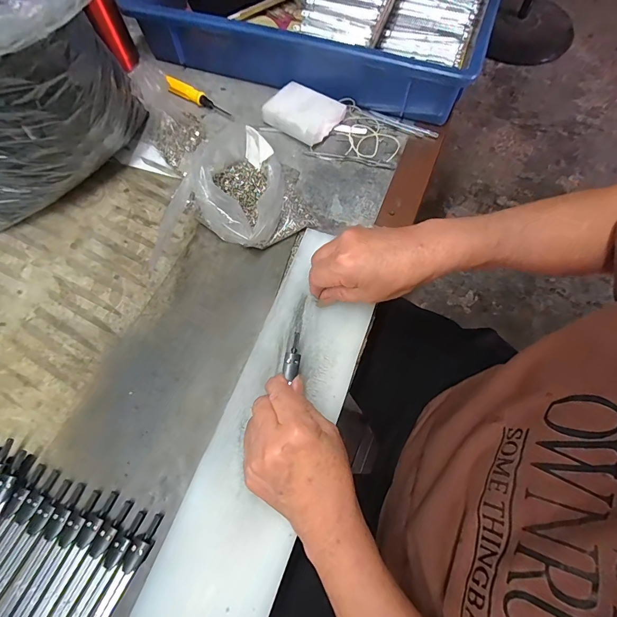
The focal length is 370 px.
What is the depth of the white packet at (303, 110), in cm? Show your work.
Edge pixels: (271, 97), (333, 129)
Actual size across the line of sight ≈ 8.5 cm
Apparent size = √((333 - 271)² + (129 - 97)²) = 70 px
Depth = focal length × actual size / apparent size = 370 × 8.5 / 70 = 44.9 cm
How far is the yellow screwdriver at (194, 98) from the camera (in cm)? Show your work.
Edge pixels: (166, 81), (231, 114)
Actual size across the line of sight ≈ 9.1 cm
Apparent size = √((231 - 166)² + (114 - 81)²) = 73 px
Depth = focal length × actual size / apparent size = 370 × 9.1 / 73 = 46.1 cm
